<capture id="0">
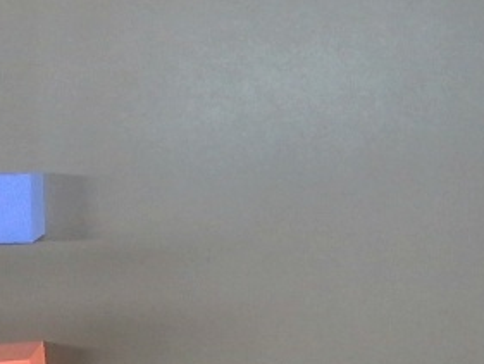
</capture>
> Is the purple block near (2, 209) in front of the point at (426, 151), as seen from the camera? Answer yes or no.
Yes
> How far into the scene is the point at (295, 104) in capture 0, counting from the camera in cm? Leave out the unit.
64.9
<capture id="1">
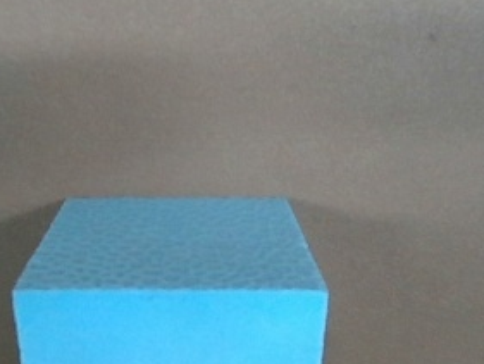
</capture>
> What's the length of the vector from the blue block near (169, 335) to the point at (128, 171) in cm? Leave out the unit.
6.5
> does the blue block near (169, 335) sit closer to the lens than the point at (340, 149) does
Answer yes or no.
Yes
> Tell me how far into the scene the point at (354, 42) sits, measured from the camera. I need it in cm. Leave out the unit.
17.2
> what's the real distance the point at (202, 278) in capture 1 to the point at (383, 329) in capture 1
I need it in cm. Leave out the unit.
8.8
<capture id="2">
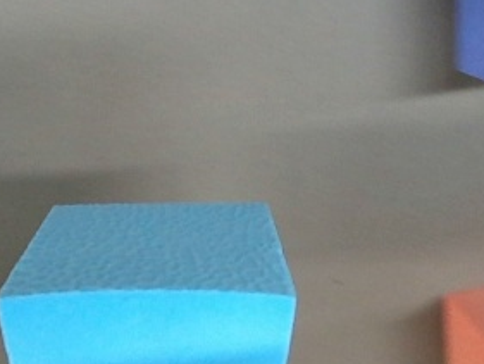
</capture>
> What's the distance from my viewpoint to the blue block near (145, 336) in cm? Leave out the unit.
13.1
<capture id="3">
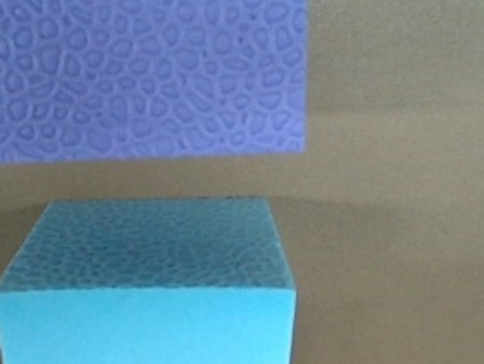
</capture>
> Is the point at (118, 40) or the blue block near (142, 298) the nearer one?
point at (118, 40)
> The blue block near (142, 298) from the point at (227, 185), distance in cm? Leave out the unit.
6.1
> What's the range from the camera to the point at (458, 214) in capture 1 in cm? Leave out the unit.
18.6
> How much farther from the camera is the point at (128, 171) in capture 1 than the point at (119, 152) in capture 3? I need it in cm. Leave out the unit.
6.1
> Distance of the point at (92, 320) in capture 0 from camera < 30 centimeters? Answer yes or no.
No
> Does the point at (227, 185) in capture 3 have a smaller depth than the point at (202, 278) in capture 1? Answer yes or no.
No
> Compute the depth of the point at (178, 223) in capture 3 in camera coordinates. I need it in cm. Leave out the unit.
16.6
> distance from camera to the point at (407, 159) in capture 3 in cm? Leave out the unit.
18.7
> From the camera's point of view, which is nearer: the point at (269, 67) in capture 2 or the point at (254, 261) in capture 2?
point at (254, 261) in capture 2
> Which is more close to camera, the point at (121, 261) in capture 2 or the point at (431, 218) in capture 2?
point at (121, 261) in capture 2
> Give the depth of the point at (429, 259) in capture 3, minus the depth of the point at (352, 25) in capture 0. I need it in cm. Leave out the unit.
-45.2
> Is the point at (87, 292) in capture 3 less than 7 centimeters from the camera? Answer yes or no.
No
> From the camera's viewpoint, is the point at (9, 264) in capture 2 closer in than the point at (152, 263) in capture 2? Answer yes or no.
No
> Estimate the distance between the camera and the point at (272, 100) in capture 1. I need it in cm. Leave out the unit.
17.4
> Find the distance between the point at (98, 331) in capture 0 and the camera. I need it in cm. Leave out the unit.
64.4
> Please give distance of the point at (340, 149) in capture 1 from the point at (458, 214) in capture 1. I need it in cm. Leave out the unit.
3.8
